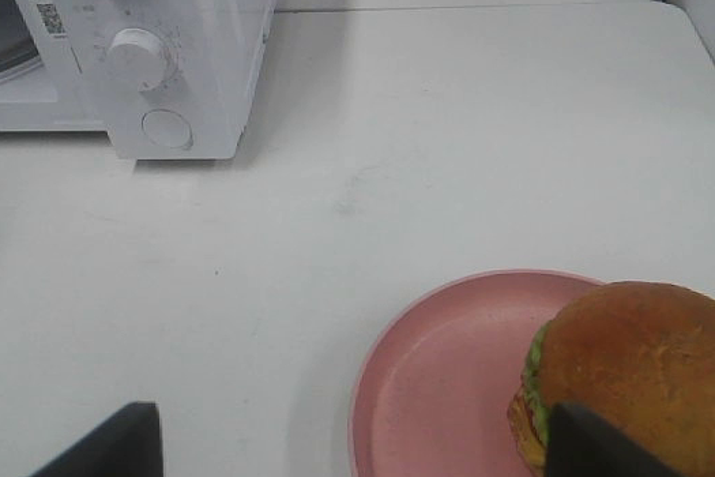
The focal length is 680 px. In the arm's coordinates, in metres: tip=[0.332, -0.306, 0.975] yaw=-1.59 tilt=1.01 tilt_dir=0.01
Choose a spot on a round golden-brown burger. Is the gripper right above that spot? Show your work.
Round golden-brown burger: at (659, 385)
Going straight down, the gripper lands: below the picture
Error right in the picture: about 0.119 m
Error up in the picture: about 0.082 m
Picture right, in the arm's axes = (cos(yaw), sin(yaw)) = (cos(-1.59), sin(-1.59)) = (-0.019, -1.000)
Picture up, in the arm's axes = (-sin(yaw), cos(yaw)) = (1.000, -0.019)
Move = error right * picture right + error up * picture up = 0.119 * (-0.019, -1.000) + 0.082 * (1.000, -0.019) = (0.080, -0.121) m
Target = tip + move = (0.332, -0.306) + (0.080, -0.121) = (0.412, -0.427) m
Length of the move = sqrt(0.080^2 + (-0.121)^2) = 0.145 m
Lined up (within 0.02 m)? 0.145 >= 0.02, so no
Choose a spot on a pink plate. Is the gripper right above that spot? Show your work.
Pink plate: at (444, 421)
Going straight down, the gripper lands: below the picture
Error right in the picture: about 0.043 m
Error up in the picture: about 0.115 m
Picture right, in the arm's axes = (cos(yaw), sin(yaw)) = (cos(-1.59), sin(-1.59)) = (-0.019, -1.000)
Picture up, in the arm's axes = (-sin(yaw), cos(yaw)) = (1.000, -0.019)
Move = error right * picture right + error up * picture up = 0.043 * (-0.019, -1.000) + 0.115 * (1.000, -0.019) = (0.114, -0.045) m
Target = tip + move = (0.332, -0.306) + (0.114, -0.045) = (0.446, -0.351) m
Length of the move = sqrt(0.114^2 + (-0.045)^2) = 0.123 m
Lined up (within 0.02 m)? 0.123 >= 0.02, so no
